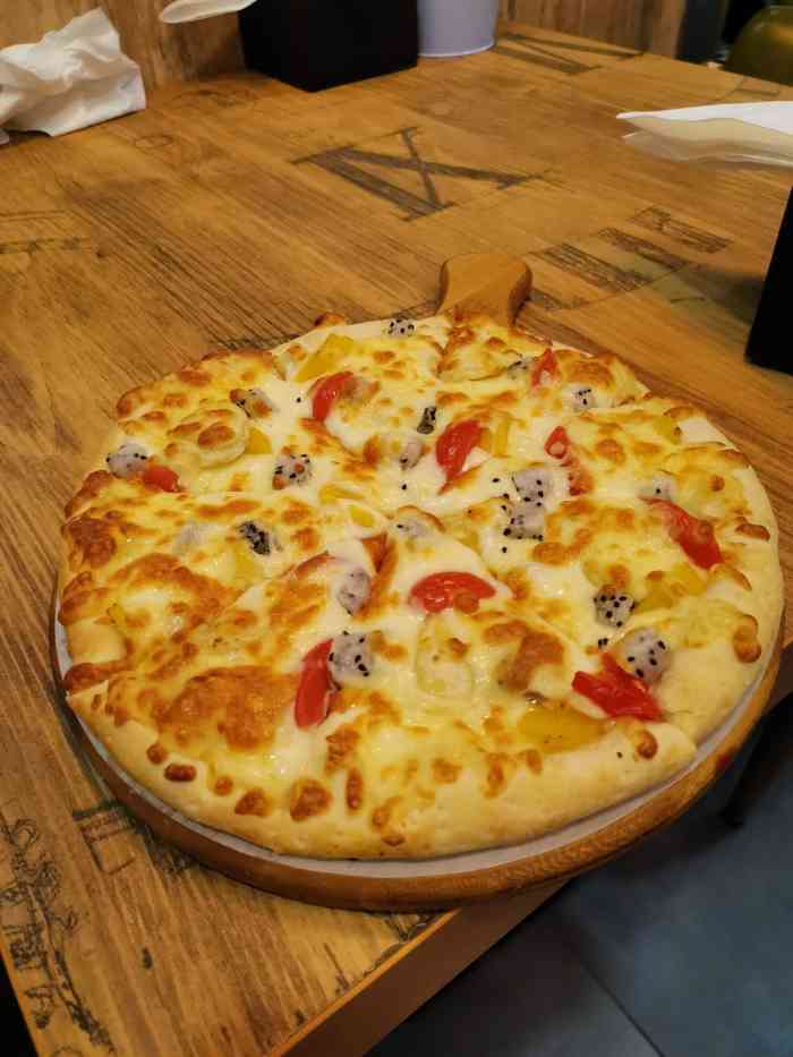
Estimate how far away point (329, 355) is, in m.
0.36
